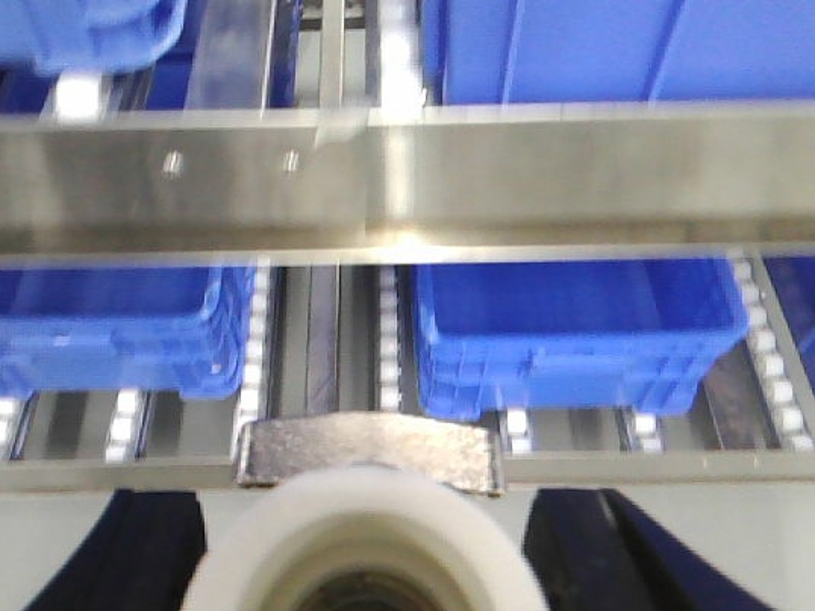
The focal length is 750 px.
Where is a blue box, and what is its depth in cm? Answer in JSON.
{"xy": [491, 52], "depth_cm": 36.2}
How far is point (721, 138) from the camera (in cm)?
36.9
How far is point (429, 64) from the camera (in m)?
0.433
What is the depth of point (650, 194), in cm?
39.6
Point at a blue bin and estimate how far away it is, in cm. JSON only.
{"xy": [626, 311], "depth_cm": 91.7}
